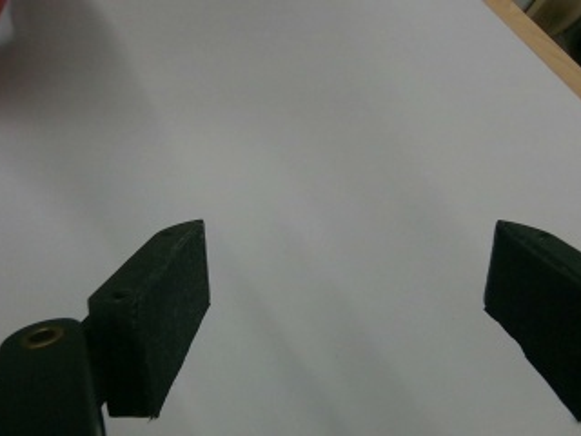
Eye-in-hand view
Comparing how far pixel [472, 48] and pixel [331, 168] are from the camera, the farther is pixel [472, 48].
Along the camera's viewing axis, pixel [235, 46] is 27.0 cm out.
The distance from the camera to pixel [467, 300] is 22.0 cm.
